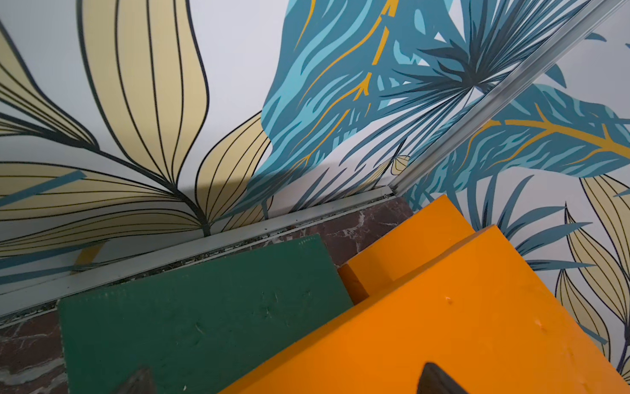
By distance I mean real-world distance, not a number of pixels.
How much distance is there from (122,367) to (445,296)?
0.729ft

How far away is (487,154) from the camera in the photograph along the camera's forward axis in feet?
2.150

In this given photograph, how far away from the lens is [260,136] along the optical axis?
310 mm

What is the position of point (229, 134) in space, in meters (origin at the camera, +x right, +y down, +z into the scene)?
(-0.085, -0.056, 0.278)

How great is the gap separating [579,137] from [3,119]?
0.757 meters

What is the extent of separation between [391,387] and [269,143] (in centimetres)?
25.3

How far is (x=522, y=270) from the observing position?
256 mm

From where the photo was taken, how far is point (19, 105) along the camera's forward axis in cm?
15.2

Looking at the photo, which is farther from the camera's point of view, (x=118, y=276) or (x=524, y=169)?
(x=524, y=169)

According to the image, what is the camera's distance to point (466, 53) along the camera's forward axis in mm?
435

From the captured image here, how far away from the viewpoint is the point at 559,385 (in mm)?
207

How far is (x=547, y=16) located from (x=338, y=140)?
361mm

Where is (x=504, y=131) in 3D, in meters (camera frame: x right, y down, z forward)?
(0.376, -0.120, 0.629)

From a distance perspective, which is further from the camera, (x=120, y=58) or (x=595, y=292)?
(x=595, y=292)

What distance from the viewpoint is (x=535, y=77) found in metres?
0.578

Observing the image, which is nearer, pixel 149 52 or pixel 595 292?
pixel 149 52

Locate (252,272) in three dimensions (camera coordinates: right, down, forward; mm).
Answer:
(-62, 68, 269)

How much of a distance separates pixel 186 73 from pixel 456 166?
646 mm

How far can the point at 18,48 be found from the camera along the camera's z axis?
134mm

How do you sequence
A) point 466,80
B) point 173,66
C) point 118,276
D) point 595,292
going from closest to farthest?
1. point 173,66
2. point 118,276
3. point 466,80
4. point 595,292

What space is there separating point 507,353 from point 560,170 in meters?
0.514

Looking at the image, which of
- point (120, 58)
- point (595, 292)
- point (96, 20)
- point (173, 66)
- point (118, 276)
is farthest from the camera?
point (595, 292)

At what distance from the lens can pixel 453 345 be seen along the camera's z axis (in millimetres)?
180
